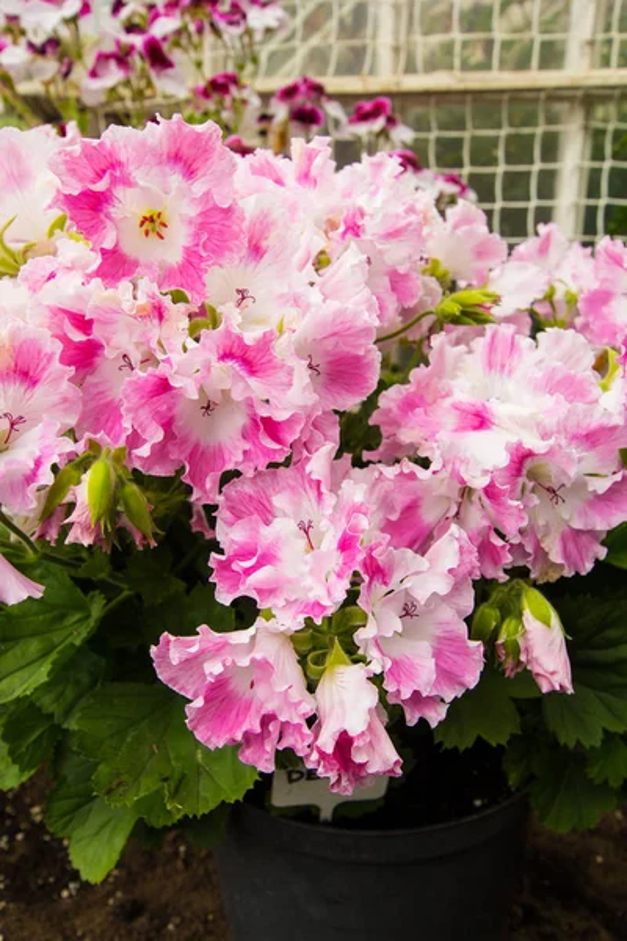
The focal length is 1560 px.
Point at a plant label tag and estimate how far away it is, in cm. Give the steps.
Pixel: (317, 792)
Edge pixels: (271, 791), (384, 794)
Apparent size = √((384 - 271)² + (794 - 791)²) = 113 px
Physical size ≈ 5.0 cm
Depth = focal length · physical size / apparent size = 1560 · 5.0 / 113 = 69.0 cm
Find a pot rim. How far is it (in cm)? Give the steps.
Pixel: (380, 839)
Edge pixels: (242, 836), (521, 824)
Apparent size = √((521 - 242)² + (836 - 824)²) = 279 px
Physical size ≈ 12.9 cm
Depth = focal length · physical size / apparent size = 1560 · 12.9 / 279 = 72.1 cm
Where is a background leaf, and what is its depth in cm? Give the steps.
Pixel: (86, 819)
Edge pixels: (65, 756), (107, 872)
Apparent size = √((107 - 65)² + (872 - 756)²) = 123 px
Physical size ≈ 5.5 cm
Depth = focal length · physical size / apparent size = 1560 · 5.5 / 123 = 69.8 cm
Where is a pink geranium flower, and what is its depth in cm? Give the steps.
Pixel: (422, 624)
Edge pixels: (420, 555), (431, 723)
Apparent size = √((431 - 420)² + (723 - 555)²) = 168 px
Physical size ≈ 6.0 cm
Depth = focal length · physical size / apparent size = 1560 · 6.0 / 168 = 55.7 cm
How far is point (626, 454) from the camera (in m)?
0.590
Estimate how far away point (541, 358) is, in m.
0.593
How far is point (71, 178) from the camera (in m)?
0.534
